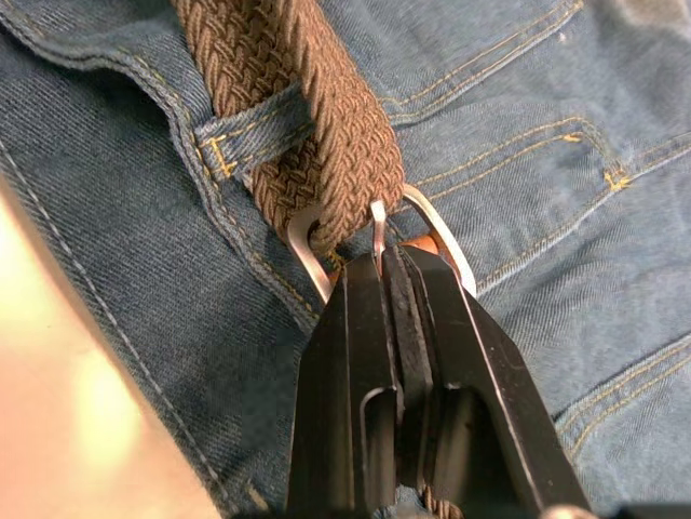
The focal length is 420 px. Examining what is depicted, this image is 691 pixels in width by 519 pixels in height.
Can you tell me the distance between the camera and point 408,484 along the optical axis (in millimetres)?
67

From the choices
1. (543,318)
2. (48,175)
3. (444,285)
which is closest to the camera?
(444,285)

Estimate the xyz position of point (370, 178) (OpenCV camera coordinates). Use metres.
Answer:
(0.006, -0.018, 0.100)

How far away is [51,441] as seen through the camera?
0.088 m

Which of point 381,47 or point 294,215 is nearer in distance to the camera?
point 294,215

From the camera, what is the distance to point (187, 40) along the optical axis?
0.327 feet

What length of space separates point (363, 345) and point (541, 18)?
0.217 m

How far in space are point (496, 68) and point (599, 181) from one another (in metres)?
0.067

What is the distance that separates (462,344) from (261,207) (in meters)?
0.065

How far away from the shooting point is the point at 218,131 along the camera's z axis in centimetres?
9.8

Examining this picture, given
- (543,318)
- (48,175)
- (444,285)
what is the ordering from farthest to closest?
1. (543,318)
2. (48,175)
3. (444,285)

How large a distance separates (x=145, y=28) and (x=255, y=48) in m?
0.027

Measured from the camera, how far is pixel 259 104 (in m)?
0.099

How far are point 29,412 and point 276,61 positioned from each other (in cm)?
9.3

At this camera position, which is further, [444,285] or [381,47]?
[381,47]

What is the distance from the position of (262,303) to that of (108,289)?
0.036 m

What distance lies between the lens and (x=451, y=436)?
0.198 feet

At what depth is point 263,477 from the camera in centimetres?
9.8

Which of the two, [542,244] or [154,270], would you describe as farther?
[542,244]

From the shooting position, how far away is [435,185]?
5.66 inches

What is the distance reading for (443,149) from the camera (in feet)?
0.489

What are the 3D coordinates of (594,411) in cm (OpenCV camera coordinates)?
(8.9, 5.5, 14.9)

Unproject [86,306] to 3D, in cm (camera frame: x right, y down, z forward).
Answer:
(-5.7, 1.1, 9.5)
